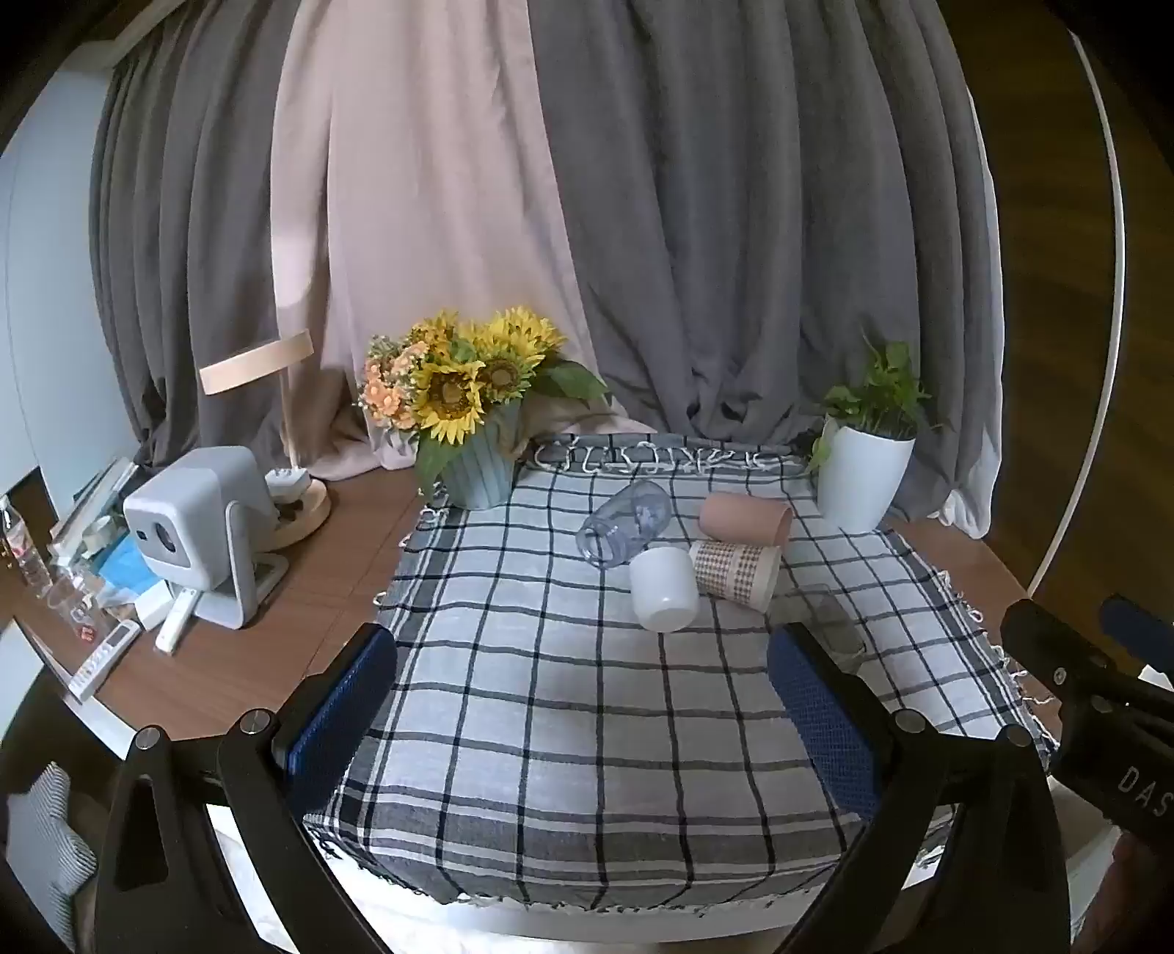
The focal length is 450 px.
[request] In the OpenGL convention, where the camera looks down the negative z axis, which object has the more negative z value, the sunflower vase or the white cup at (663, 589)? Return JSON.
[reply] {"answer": "the sunflower vase"}
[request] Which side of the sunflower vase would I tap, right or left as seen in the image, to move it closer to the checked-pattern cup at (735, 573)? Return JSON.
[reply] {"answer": "left"}
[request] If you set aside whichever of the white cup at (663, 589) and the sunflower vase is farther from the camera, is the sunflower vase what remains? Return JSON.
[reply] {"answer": "no"}
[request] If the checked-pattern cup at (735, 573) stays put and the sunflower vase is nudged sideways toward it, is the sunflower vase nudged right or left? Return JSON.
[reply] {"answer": "right"}
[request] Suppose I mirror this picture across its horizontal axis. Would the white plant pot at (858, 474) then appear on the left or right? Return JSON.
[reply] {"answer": "right"}
